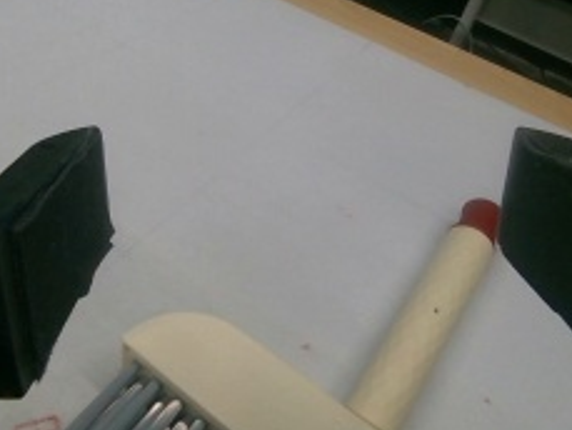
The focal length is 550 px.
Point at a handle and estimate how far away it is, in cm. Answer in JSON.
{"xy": [393, 381], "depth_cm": 20.5}
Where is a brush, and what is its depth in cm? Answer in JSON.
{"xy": [206, 386], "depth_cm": 17.4}
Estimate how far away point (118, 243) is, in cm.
23.6
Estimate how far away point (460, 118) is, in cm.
36.8
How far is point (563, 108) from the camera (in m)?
0.435
